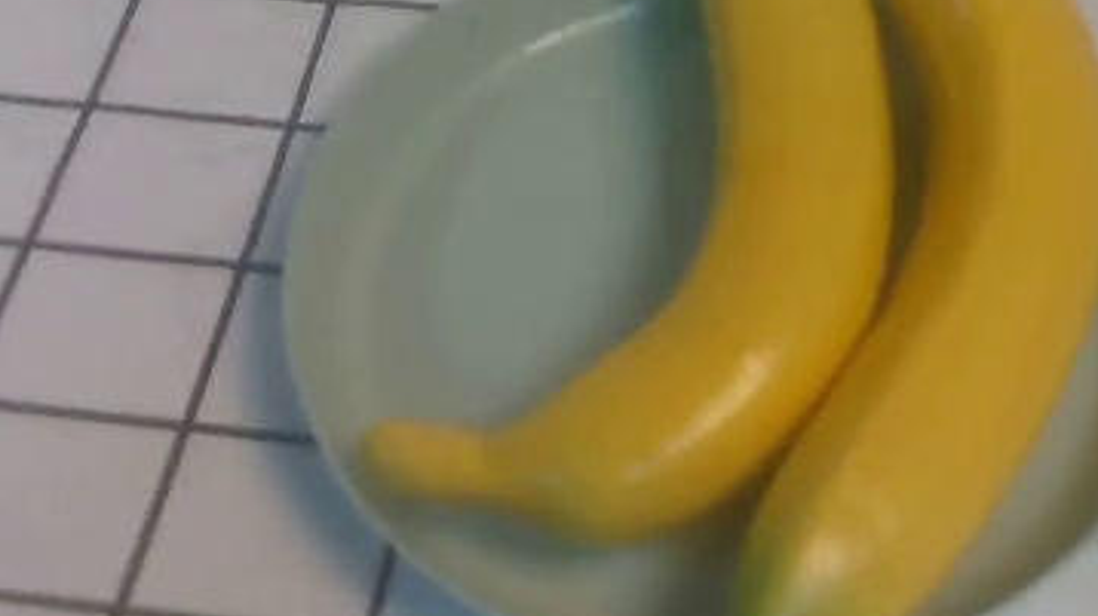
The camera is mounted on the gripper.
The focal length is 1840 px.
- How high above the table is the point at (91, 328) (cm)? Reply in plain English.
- Its height is 0.0 centimeters.
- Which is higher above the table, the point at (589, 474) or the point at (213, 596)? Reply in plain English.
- It's the point at (589, 474).
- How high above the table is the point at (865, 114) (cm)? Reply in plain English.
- Its height is 4.0 centimeters.
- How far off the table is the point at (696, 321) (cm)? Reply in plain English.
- It's 4.0 centimeters up.
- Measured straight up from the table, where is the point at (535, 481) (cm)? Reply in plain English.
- It's 3.3 centimeters up.
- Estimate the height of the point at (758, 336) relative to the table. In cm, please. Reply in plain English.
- It's 4.3 centimeters up.
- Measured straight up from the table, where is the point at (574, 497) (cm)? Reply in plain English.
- It's 3.4 centimeters up.
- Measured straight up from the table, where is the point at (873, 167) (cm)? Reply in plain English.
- Its height is 3.9 centimeters.
